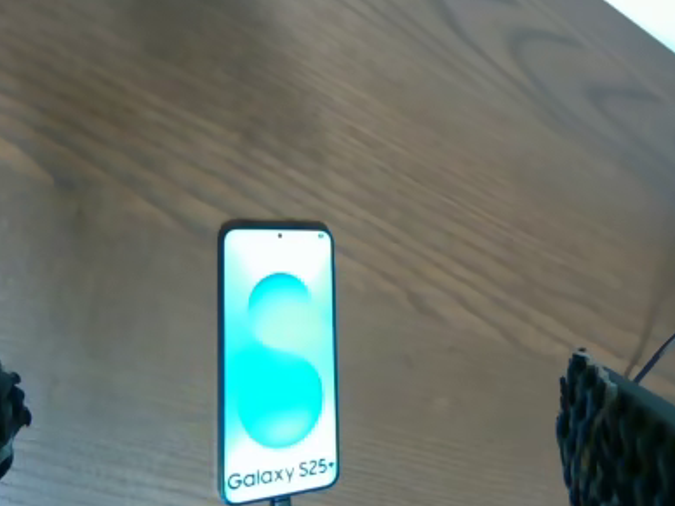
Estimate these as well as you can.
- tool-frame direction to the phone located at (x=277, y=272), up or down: down
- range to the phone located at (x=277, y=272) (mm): 344
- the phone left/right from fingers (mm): left 11
